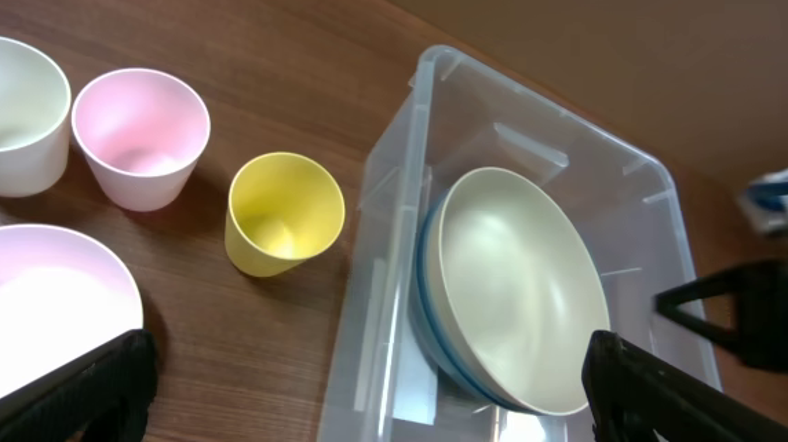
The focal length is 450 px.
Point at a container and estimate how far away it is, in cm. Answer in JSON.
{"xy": [474, 123], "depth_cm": 38.8}
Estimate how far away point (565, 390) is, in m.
0.359
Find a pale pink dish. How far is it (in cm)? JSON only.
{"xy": [33, 288], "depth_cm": 27.5}
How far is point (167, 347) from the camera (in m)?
0.299
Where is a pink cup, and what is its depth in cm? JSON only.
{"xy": [141, 117], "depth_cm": 31.5}
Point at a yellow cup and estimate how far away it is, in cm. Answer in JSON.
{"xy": [284, 222], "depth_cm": 36.5}
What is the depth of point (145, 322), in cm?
29.9
